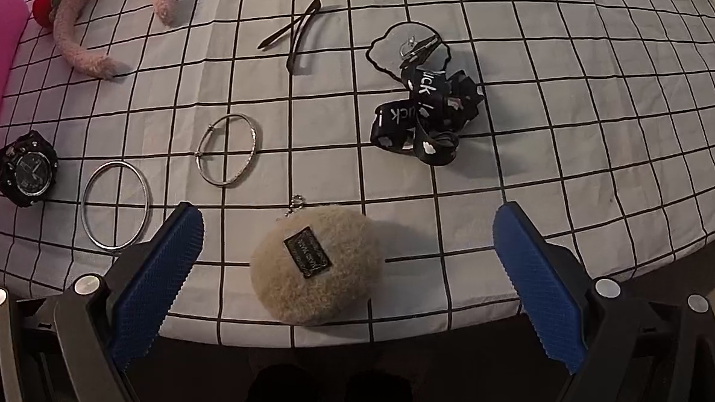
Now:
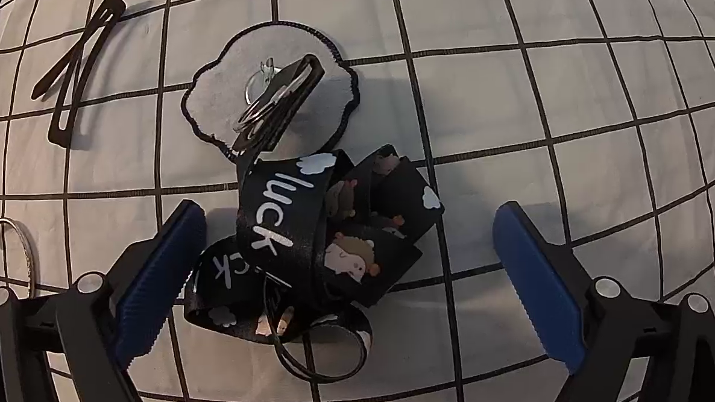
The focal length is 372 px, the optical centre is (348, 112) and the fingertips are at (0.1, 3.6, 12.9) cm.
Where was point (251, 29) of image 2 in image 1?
[398, 24]
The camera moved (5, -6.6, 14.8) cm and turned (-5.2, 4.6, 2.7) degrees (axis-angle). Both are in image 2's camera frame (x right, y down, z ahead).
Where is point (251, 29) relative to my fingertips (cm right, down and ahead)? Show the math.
Match in image 1: (398, 24)
Lens distortion: small
Corrected for the turn = (398, 24) rotated by (5.2, -4.6, -2.7) degrees = (364, -13)
Shift in x = 364 - 251 = 113 px
Pixels from centre = 364 - 348 = 16 px
Depth = (focal length * move right - pixels from centre * move ahead) / shift = (372 * 5 - 16 * 14.8) / 113 = (1860 - 236.8) / 113 = 1623.2 / 113 = 14.4 cm
Right of the camera ~ -3.9 cm
Down from the camera ~ -3.4 cm
From the fingertips = (right, down, depth) - fingertips = (-3.9, -3.4, 14.4) - (0.1, 3.6, 12.9) = (-4.0, -7.0, 1.5) cm
Is that point where the fingertips would close? no
